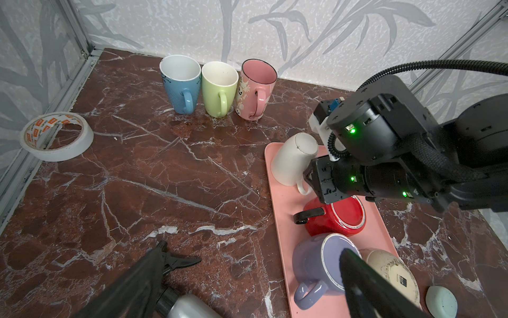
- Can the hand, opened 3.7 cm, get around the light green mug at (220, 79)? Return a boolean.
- false
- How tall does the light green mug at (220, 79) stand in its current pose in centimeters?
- It's 10.3 cm tall.
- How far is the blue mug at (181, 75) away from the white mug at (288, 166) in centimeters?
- Best guess: 31.9 cm.
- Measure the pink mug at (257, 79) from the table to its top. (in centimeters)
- It stands 11.8 cm high.
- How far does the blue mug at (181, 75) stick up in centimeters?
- Its top is 10.4 cm up.
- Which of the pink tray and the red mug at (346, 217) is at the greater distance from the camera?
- The pink tray is the more distant one.
